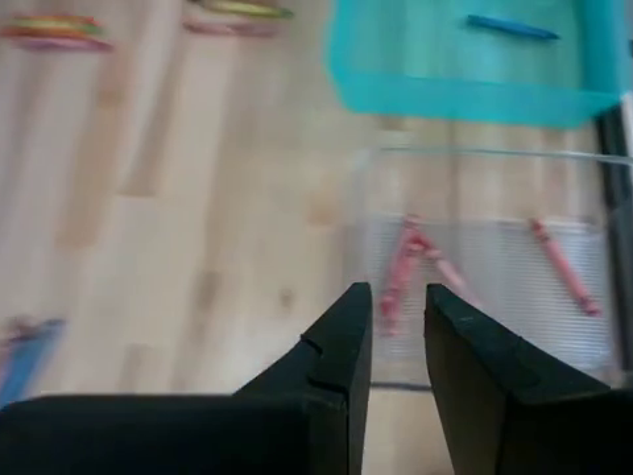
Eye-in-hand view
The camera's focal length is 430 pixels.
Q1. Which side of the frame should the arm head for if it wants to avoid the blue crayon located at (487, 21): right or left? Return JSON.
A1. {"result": "left"}

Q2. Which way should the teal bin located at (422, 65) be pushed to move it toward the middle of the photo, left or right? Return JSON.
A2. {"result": "left"}

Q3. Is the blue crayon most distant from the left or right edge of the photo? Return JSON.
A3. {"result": "left"}

